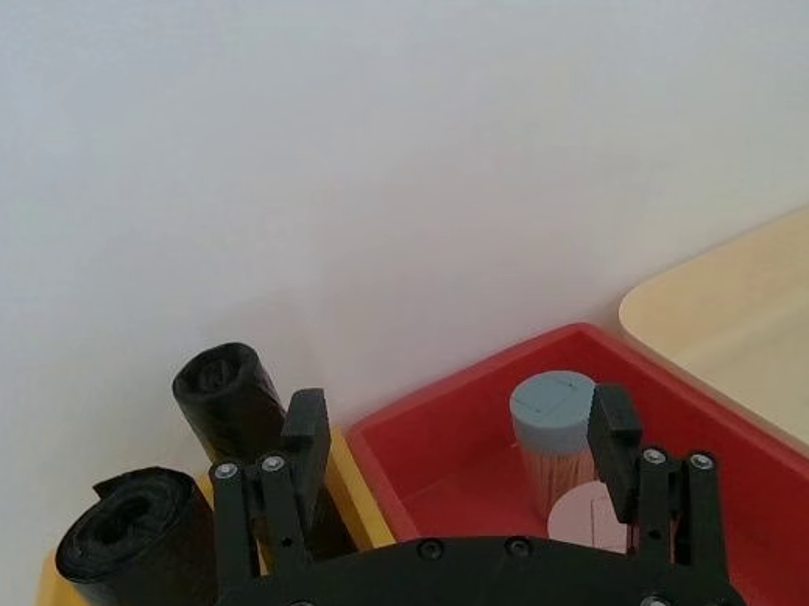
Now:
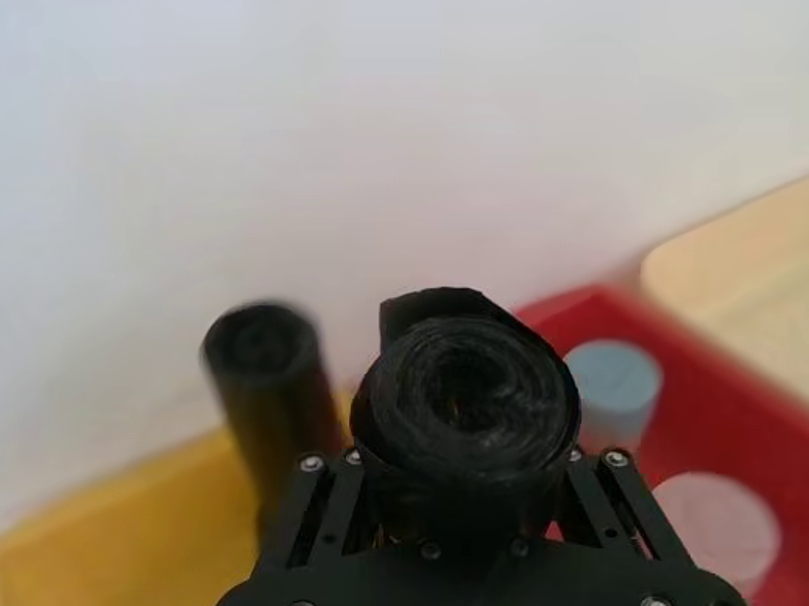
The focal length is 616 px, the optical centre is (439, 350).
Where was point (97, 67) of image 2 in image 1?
[105, 189]
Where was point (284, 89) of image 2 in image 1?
[244, 186]
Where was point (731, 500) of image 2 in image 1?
hidden
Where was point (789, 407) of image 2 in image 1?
[732, 418]
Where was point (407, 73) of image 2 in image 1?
[344, 162]
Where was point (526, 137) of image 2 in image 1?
[468, 199]
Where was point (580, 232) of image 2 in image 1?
[550, 276]
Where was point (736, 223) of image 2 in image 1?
[733, 255]
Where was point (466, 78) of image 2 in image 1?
[399, 159]
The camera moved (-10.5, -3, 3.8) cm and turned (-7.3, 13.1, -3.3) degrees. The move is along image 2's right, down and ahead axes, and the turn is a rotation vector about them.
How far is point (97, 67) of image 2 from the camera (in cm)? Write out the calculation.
In image 1: (105, 189)
Lens distortion: small
Corrected for the turn = (105, 189) rotated by (7.3, -13.1, 3.3) degrees = (-117, 35)
Parallax in x = -117 - 97 = -214 px
Pixels from centre = -117 - 439 = -556 px
Depth = (focal length · move right - pixels from centre · move ahead) / parallax = (616 · (-10.5) - (-556) · 3.8) / (-214) = (-6468 - (-2112.8)) / (-214) = -4355.2 / (-214) = 20.4 cm
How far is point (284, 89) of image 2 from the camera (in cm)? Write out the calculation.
In image 1: (244, 186)
Lens distortion: small
Corrected for the turn = (244, 186) rotated by (7.3, -13.1, 3.3) degrees = (74, 57)
Parallax in x = 74 - 284 = -210 px
Pixels from centre = 74 - 439 = -365 px
Depth = (focal length · move right - pixels from centre · move ahead) / parallax = (616 · (-10.5) - (-365) · 3.8) / (-210) = (-6468 - (-1387)) / (-210) = -5081 / (-210) = 24.2 cm
